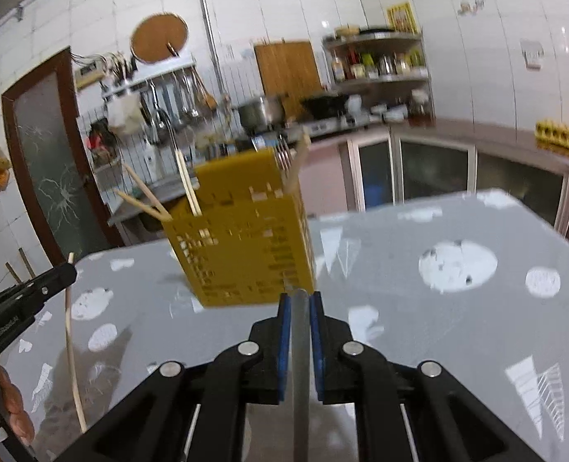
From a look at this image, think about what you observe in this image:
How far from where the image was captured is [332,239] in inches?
15.19

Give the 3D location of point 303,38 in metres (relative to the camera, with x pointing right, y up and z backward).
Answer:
(0.117, 1.400, -1.463)

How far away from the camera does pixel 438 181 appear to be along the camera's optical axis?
3.916 ft

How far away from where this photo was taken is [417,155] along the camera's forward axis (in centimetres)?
124.3

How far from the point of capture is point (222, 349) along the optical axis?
24.9cm

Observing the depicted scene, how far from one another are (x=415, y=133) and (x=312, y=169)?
603mm

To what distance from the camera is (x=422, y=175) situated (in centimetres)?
128.0

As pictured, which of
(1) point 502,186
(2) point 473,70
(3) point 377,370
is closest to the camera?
(3) point 377,370

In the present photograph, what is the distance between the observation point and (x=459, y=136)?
3.016 feet

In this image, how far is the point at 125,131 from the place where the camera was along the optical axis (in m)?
1.142

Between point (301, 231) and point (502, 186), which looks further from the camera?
point (502, 186)

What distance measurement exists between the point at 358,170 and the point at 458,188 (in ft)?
1.843

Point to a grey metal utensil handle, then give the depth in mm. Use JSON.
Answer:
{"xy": [300, 375], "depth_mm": 106}

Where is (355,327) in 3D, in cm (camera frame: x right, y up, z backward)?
(7.1, -9.7, -23.7)

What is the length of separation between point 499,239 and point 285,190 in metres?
0.320

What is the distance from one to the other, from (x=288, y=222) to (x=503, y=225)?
1.143 ft

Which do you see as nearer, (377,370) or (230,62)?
(377,370)

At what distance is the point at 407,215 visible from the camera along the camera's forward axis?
0.389m
